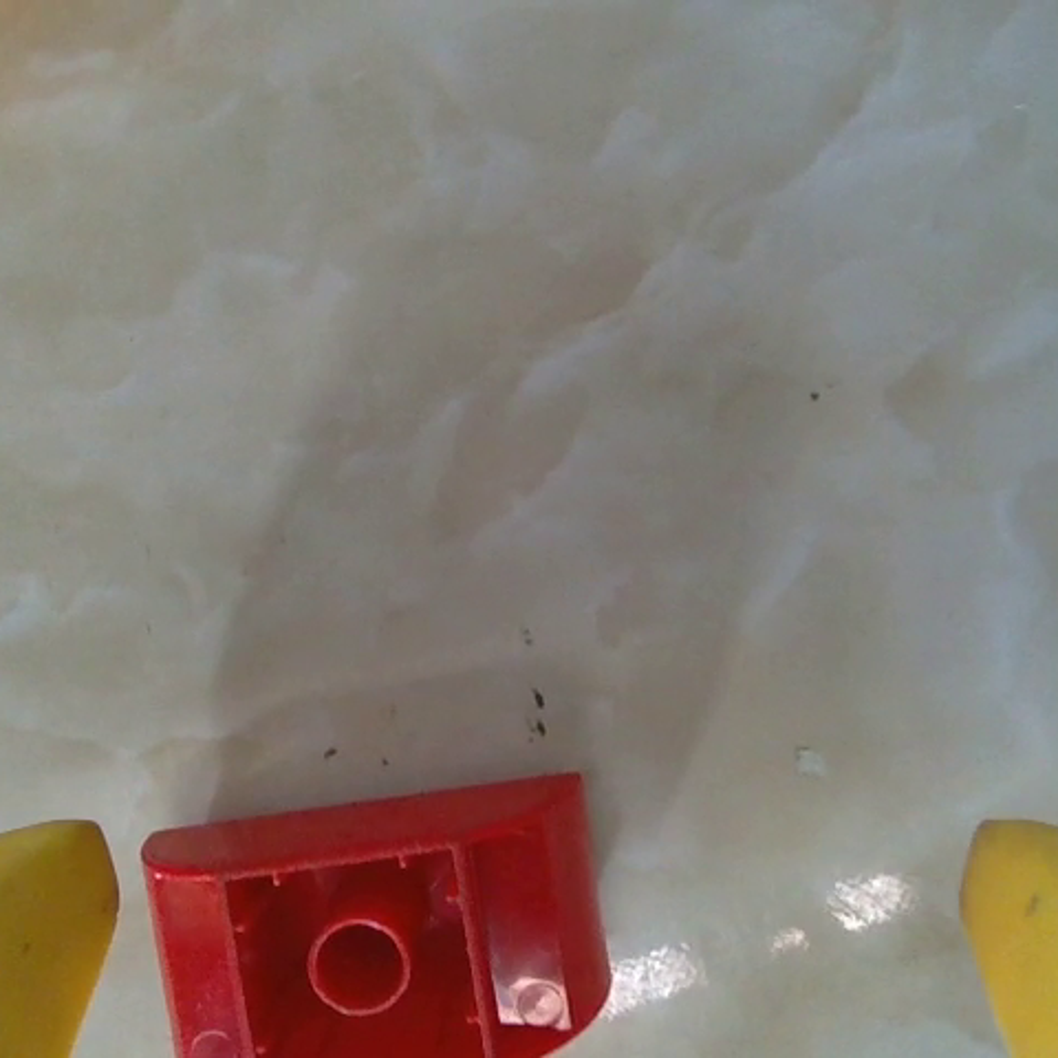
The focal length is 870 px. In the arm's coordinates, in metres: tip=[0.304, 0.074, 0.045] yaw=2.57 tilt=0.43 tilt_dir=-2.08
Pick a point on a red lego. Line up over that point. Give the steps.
Red lego: at (426, 926)
Where the gripper would land: (544, 799)
Offset right in the picture: about -0.015 m
Offset up in the picture: about -0.016 m
Picture right, in the arm's axes = (cos(yaw), sin(yaw)) = (cos(2.57), sin(2.57)) = (-0.841, 0.541)
Picture up, in the arm's axes = (-sin(yaw), cos(yaw)) = (-0.541, -0.841)
Move = offset right * picture right + offset up * picture up = -0.015 * (-0.841, 0.541) + (-0.016) * (-0.541, -0.841) = (0.021, 0.005) m
New position = tip + move = (0.304, 0.074) + (0.021, 0.005) = (0.325, 0.079) m
Length of the move = sqrt(0.021^2 + 0.005^2) = 0.022 m
Lined up before moving (within 0.02 m)? 0.022 >= 0.02, so no
